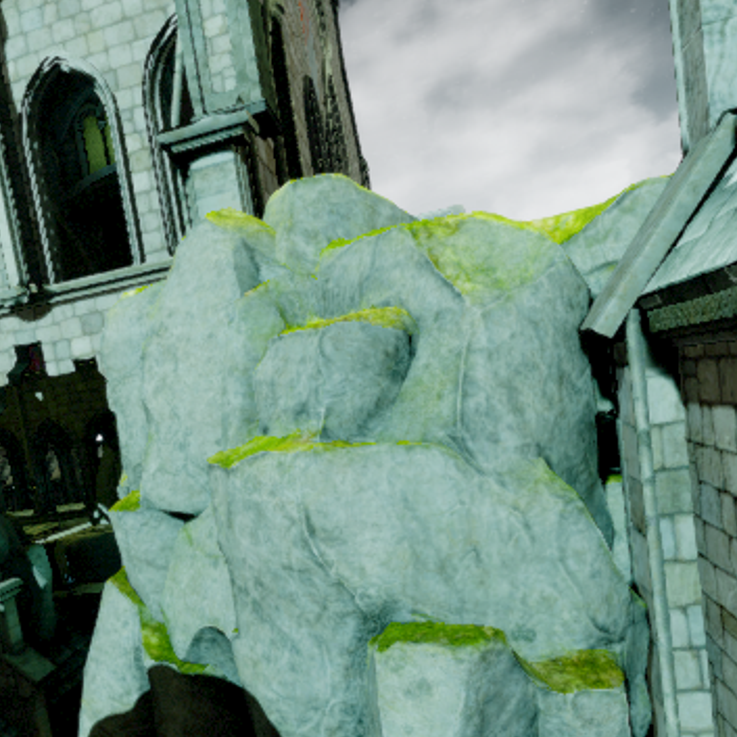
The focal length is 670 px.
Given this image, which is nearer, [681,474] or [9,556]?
[681,474]

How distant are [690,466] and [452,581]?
7.18ft

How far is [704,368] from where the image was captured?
18.3 ft

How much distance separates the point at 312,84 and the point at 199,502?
40.4 ft

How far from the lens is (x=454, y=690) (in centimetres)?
488

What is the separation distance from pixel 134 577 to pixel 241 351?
11.2 ft

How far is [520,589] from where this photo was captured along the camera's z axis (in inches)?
231

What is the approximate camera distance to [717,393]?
538 centimetres

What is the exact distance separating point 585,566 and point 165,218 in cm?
1100

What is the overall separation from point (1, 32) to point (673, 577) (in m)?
16.1

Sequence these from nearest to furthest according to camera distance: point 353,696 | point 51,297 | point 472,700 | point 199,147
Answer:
point 472,700
point 353,696
point 199,147
point 51,297

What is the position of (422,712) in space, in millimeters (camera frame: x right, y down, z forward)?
(417, 2644, 4901)

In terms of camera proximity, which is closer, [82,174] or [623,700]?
[623,700]

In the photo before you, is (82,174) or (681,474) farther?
(82,174)

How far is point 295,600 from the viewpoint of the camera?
587 cm

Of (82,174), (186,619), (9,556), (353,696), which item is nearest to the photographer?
(353,696)

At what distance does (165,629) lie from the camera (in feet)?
26.4

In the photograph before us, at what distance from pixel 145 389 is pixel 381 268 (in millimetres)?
3348

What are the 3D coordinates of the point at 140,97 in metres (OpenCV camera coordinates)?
(-4.73, -5.44, 14.10)

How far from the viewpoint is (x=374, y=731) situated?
541 centimetres

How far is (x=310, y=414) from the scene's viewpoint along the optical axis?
644cm

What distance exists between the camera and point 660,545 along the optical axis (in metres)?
6.10

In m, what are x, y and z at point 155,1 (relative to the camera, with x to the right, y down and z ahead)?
(-4.35, -7.18, 14.10)
